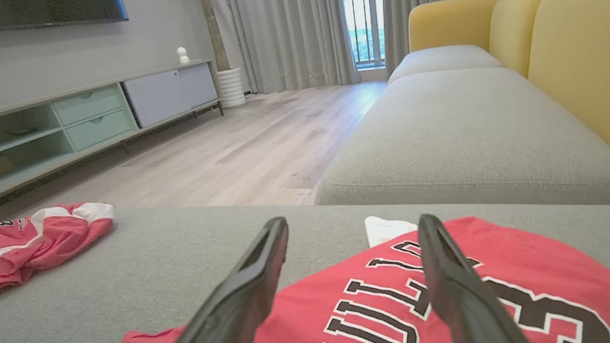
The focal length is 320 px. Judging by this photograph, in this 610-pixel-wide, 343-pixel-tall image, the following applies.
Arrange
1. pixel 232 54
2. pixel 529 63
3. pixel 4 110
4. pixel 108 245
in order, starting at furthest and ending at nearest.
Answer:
pixel 232 54, pixel 4 110, pixel 529 63, pixel 108 245

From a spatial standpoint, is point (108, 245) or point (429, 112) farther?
point (429, 112)

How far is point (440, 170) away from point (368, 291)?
15.36 inches

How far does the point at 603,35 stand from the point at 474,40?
6.216 ft

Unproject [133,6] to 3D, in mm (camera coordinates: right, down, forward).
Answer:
(-1341, -1291, 2810)

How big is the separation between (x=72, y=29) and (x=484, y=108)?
2.667m

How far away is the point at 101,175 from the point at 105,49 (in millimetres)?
1034

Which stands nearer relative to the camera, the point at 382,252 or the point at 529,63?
the point at 382,252

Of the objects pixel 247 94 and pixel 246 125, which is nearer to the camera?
pixel 246 125

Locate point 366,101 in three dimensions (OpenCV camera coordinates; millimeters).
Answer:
(511, -578, 2697)

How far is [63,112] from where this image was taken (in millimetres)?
1961

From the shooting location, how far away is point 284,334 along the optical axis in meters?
0.209

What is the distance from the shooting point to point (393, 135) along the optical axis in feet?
2.296

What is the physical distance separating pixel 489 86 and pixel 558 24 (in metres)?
0.285

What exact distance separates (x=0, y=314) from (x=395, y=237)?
16.88 inches

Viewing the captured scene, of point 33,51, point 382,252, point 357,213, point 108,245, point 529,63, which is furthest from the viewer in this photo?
point 33,51

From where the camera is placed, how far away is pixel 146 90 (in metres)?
2.425

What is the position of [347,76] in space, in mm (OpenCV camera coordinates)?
(487, -1055, 3684)

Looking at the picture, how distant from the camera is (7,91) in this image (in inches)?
80.10

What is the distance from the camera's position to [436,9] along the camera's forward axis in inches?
93.96

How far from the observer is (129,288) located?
1.146 feet

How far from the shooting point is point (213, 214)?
499 mm

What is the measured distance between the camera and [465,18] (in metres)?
2.291
